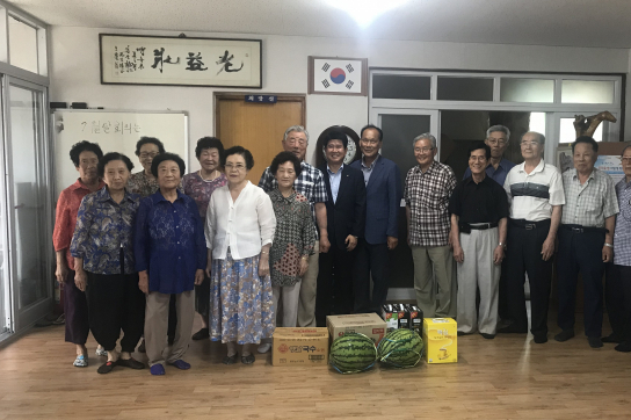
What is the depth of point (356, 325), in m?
3.69
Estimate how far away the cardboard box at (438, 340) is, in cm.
366.6
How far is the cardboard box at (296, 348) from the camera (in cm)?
360.2
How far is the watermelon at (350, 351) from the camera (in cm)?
343.9
